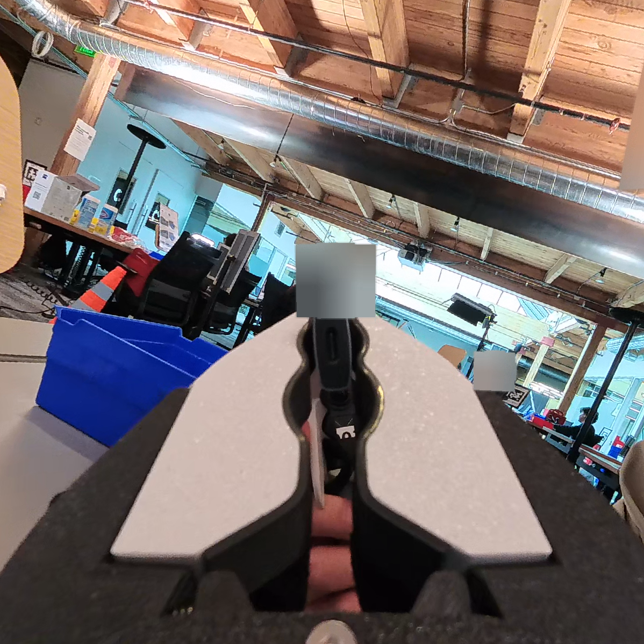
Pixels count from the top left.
Input: Determine the distance from the blue bin at (113,369) to the black usb-c plug at (332,361). No need to be exact. Tell me briefly.
Output: Around 36 centimeters, point to point.
Input: How far is the spot at (47,181) from the spot at (615,636)? No need to be exact. Tell me briefly.
Output: Straight line: 303 centimeters.
Input: How much distance separates the camera from the black usb-c plug at (332,361)? No need to be exact. Tell me briefly.
Output: 12 centimeters from the camera.
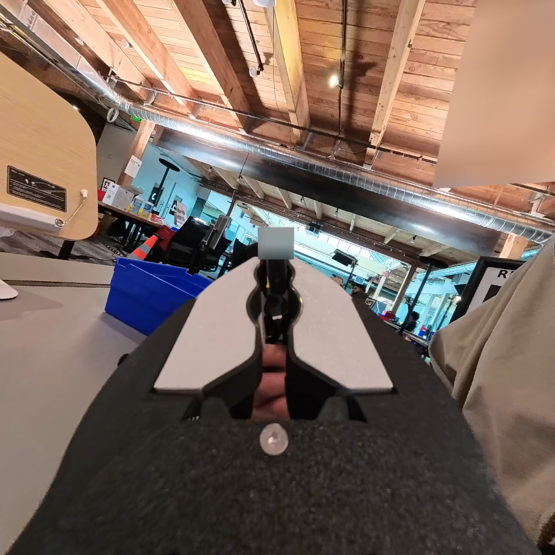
Input: Determine the distance from the blue bin at (144,297) to the grey table at (45,345). No need to be exact. Tell me briefly.
Output: Around 14 centimeters, point to point.
Input: How far is the spot at (163,46) from the spot at (92,82)? No need to be exact. Tell me briefly.
Output: Straight line: 171 centimeters.
Input: How much distance separates the camera from the grey table at (45,345)? No need to be exact. Tell me briefly.
Output: 28 centimeters from the camera.
